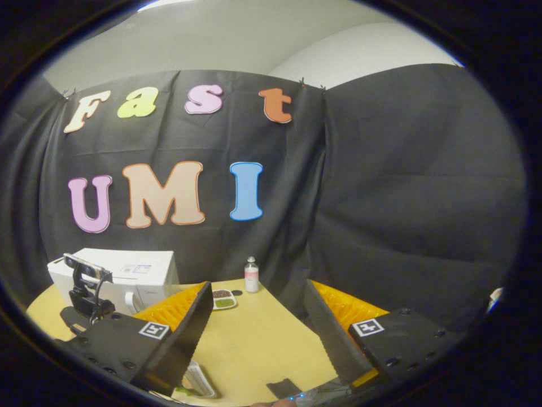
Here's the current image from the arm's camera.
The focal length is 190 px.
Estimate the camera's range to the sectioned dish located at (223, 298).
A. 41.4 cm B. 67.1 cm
B
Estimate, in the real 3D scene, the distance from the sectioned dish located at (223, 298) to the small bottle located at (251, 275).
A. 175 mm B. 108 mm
A
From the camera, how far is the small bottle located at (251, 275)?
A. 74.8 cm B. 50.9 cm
A
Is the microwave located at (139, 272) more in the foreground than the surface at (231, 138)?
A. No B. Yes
B
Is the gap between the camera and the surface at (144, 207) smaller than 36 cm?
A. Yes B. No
B
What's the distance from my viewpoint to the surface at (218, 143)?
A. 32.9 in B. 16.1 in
A
